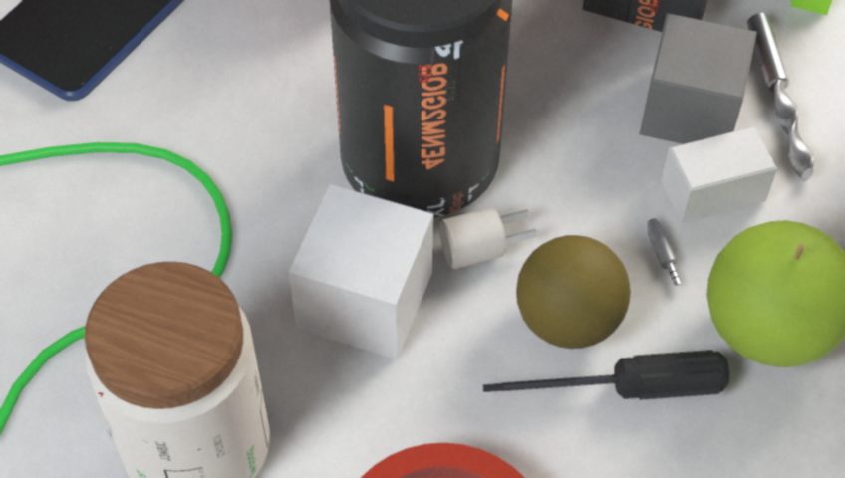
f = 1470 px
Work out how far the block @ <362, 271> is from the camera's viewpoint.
70.9 centimeters
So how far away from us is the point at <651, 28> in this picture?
86.4 centimeters
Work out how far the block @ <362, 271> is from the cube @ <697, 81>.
21.3 centimeters
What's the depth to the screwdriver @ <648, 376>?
71.7 centimeters
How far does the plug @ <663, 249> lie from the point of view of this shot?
77.2 centimeters
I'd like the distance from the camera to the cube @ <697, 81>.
78.1 centimeters
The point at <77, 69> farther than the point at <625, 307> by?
11.6 centimeters
